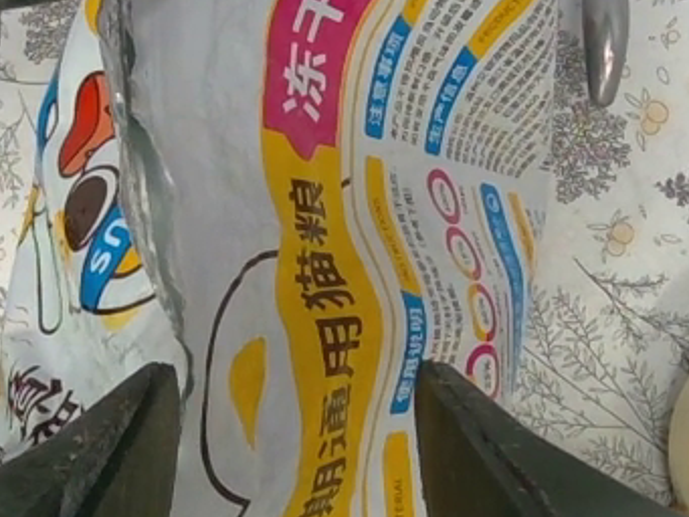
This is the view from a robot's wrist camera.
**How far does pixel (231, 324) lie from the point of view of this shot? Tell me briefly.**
Looks like 0.181 m.

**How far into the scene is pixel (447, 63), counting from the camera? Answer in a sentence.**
The camera is 0.254 m from pixel (447, 63).

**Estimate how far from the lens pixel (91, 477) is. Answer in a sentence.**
That's 0.093 m.

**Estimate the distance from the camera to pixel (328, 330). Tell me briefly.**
0.206 m or so.

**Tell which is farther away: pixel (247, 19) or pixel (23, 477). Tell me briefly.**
Pixel (247, 19).

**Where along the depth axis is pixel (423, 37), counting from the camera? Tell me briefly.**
0.240 m or so.

